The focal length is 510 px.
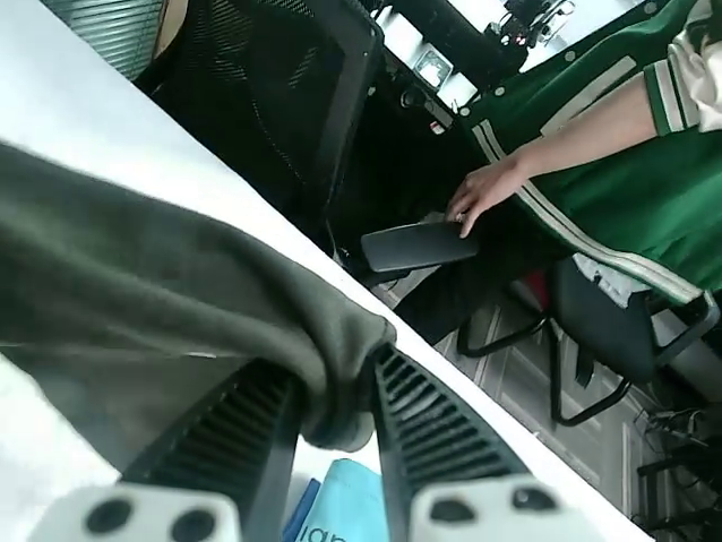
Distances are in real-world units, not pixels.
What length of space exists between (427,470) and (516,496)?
0.016 metres

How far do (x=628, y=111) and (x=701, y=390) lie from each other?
6.070ft

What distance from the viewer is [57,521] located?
6.8cm

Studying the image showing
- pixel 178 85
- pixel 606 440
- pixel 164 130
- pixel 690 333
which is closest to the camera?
pixel 164 130

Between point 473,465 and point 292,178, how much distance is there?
1.973 ft

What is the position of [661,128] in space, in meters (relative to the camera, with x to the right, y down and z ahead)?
(0.388, -0.184, 0.652)

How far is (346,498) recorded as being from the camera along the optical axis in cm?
39.8

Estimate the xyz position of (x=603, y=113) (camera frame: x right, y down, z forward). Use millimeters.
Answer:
(333, -216, 694)

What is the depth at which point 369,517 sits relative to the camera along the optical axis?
397 mm

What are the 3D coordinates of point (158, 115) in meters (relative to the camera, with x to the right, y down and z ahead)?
(-0.218, -0.168, 0.559)

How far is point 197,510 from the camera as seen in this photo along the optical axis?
72 millimetres

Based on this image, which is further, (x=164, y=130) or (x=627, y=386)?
(x=627, y=386)

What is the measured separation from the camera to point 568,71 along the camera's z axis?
803 mm

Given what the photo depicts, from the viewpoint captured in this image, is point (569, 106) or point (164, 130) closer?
point (164, 130)

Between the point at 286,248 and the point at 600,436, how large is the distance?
170.2 cm

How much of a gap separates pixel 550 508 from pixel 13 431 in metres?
0.376

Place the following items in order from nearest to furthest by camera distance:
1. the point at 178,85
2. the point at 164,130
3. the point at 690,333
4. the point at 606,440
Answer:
the point at 164,130, the point at 178,85, the point at 690,333, the point at 606,440

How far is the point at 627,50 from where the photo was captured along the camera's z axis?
73.0 centimetres

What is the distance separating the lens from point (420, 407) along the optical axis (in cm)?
10.2

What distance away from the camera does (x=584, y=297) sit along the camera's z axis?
1492 millimetres

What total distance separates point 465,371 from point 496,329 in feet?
0.833

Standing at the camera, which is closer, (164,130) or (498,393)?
(164,130)

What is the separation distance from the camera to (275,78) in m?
0.615
